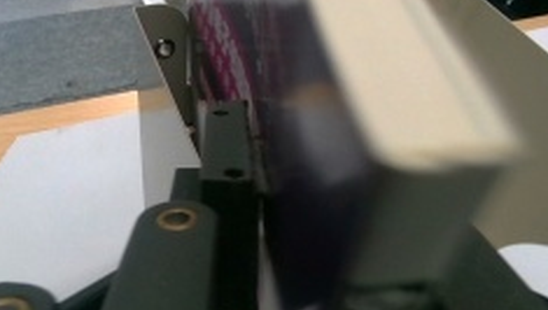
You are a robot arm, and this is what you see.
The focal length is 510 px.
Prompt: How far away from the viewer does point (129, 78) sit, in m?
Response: Around 1.426 metres

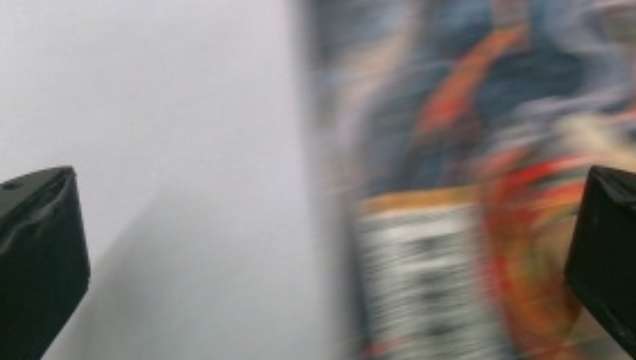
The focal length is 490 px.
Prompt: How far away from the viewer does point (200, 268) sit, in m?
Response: Around 0.105 metres

